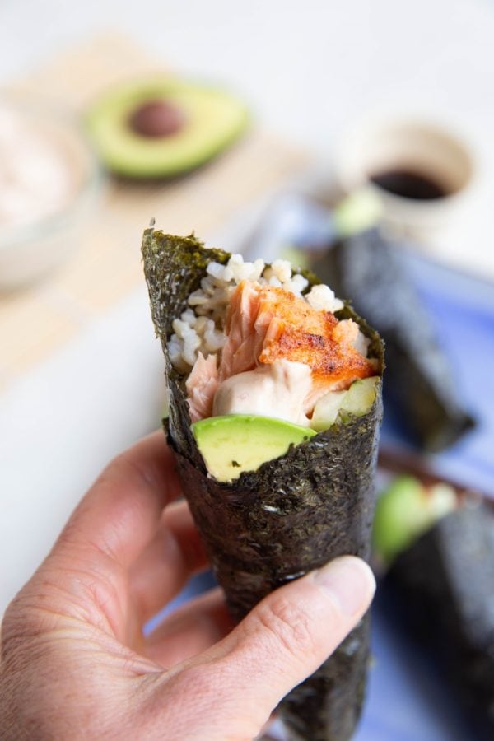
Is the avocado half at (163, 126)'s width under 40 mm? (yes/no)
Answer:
No
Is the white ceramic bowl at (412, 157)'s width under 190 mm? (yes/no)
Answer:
Yes
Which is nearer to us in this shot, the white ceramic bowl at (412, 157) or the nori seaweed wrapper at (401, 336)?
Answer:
The nori seaweed wrapper
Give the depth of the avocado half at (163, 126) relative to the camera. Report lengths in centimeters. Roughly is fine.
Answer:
Roughly 70 cm
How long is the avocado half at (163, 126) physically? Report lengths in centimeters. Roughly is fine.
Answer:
Roughly 9 cm
